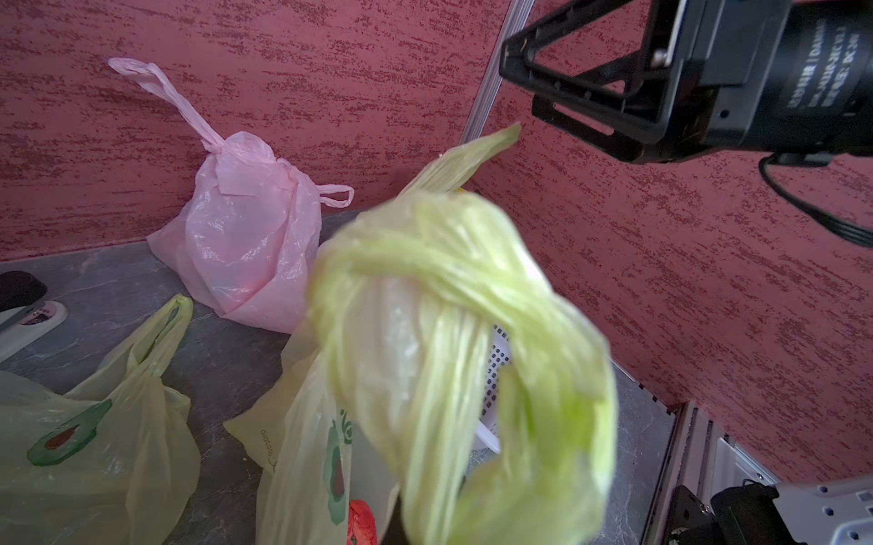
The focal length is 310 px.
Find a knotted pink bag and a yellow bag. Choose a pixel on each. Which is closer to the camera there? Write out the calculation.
Knotted pink bag: pixel (238, 243), depth ≈ 37.0 cm
Yellow bag: pixel (98, 449), depth ≈ 26.2 cm
Compare the depths: 26.2 < 37.0
Closer: yellow bag
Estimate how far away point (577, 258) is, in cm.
71.4
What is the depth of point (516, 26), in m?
0.667
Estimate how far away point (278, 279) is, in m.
0.360
